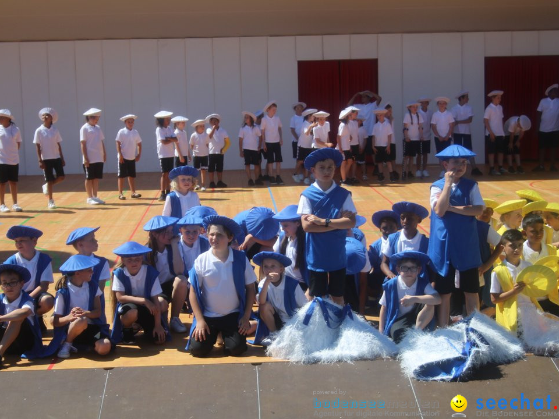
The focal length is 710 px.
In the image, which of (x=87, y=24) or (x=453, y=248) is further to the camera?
(x=87, y=24)

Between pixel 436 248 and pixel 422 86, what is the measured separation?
12740 millimetres

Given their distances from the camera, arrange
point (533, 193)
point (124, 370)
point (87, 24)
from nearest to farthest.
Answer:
point (124, 370)
point (533, 193)
point (87, 24)

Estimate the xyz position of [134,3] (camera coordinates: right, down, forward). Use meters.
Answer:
(-3.18, -4.53, 15.58)

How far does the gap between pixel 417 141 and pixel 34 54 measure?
936cm

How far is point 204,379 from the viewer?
506 centimetres

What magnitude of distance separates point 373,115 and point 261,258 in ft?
34.0

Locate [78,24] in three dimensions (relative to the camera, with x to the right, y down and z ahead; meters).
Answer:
(-4.68, -4.31, 16.45)

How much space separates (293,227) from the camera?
5.99 m

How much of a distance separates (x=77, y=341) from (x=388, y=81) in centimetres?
1347

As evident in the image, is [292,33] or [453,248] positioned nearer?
[453,248]

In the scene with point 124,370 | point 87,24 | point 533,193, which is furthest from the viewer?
point 87,24

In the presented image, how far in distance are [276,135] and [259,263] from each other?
29.6 ft

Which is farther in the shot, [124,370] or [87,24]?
[87,24]

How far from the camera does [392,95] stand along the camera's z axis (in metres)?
17.6

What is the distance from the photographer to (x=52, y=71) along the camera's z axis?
56.4 ft

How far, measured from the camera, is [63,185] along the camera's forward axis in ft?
49.6

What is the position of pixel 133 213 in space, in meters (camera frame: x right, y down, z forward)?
(-2.34, 0.07, 11.36)

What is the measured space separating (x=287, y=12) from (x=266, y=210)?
34.6 feet

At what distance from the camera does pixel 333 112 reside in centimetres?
1750

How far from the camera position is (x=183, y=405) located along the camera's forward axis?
475 cm

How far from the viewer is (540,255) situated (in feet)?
19.8

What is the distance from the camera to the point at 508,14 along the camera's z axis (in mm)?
16876
